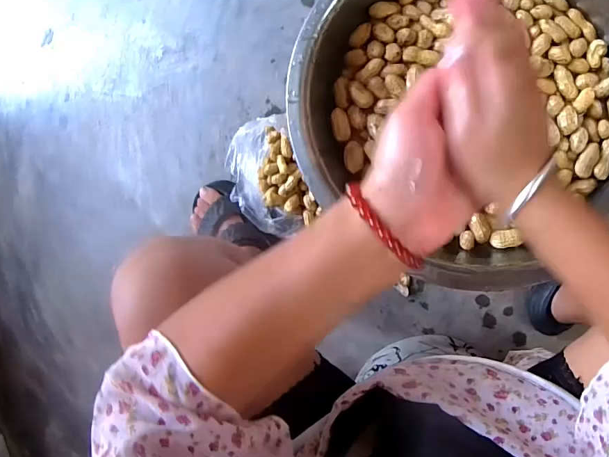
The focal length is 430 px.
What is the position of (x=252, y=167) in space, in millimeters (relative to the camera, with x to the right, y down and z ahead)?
(-95, -106, 754)

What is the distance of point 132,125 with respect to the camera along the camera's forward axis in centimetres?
87.1

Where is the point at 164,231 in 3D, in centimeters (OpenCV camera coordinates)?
(-29.3, 0.1, 85.6)

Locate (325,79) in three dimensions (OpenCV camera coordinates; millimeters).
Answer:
(13, -138, 388)

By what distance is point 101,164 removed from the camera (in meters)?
0.909

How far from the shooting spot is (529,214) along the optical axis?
0.738ft

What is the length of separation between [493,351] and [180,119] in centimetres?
76.1

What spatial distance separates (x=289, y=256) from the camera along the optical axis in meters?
0.246

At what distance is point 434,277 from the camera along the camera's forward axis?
1.117 ft

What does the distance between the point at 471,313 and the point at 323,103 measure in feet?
1.673

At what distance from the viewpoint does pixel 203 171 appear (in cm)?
82.8

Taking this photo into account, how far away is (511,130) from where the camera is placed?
8.51 inches

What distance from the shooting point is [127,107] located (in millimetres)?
876

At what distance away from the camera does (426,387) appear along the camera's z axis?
0.338m
